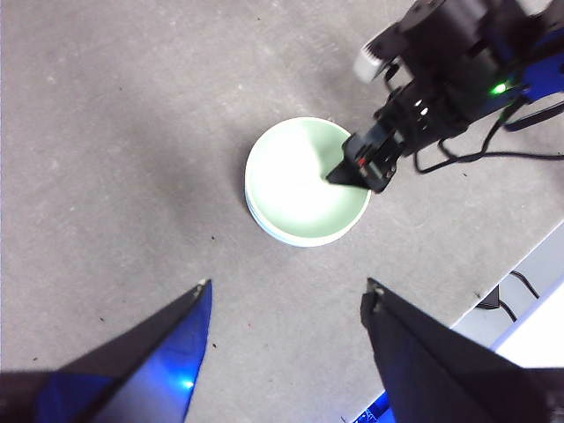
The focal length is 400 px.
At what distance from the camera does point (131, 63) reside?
55.6cm

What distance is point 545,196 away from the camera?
55.8cm

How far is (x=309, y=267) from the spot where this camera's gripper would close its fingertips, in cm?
35.5

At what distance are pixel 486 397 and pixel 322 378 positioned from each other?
40.6cm

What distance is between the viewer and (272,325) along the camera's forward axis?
1.498 feet

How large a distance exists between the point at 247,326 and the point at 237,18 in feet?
1.48

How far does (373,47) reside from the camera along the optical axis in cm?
34.2

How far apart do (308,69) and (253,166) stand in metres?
0.22

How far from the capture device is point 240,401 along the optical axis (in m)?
0.43

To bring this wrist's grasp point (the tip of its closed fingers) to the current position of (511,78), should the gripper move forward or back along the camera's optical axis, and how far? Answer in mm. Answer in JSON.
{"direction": "forward", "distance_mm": 157}

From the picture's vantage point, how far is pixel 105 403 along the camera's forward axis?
0.07m

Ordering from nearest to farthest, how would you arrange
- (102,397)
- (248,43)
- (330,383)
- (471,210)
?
(102,397) → (330,383) → (471,210) → (248,43)

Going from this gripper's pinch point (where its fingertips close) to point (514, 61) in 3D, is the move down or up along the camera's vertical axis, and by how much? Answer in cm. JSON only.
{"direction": "up", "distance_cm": 13.3}

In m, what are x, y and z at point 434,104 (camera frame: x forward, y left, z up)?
(0.338, -0.123, 0.091)

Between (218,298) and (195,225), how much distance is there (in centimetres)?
9.3

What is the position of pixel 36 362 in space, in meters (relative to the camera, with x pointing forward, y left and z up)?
(0.418, 0.263, -0.157)

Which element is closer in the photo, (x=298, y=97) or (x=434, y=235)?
(x=434, y=235)

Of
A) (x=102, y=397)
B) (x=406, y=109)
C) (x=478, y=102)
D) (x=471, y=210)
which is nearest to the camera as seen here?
(x=102, y=397)

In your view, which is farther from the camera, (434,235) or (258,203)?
(434,235)

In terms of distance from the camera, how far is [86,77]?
540 mm

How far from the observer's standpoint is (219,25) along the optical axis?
597 mm

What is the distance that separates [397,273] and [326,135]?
19.1 cm

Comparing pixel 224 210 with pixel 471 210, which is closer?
pixel 224 210

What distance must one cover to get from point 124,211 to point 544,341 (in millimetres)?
532

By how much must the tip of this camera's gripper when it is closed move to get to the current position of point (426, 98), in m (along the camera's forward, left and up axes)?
(0.206, -0.116, 0.123)

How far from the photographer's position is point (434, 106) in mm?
339

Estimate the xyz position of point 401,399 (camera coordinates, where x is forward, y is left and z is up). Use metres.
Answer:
(0.101, -0.028, -0.047)
